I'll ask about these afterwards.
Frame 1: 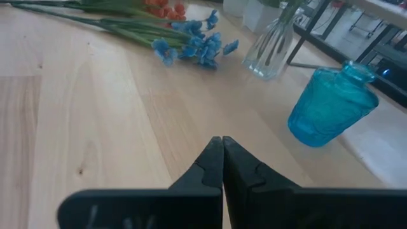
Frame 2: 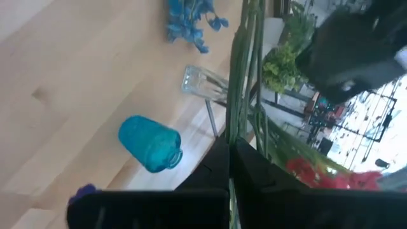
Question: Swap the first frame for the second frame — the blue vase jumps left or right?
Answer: left

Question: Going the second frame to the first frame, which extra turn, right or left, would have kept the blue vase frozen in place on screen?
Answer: right

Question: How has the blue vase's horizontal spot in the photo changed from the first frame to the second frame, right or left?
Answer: left

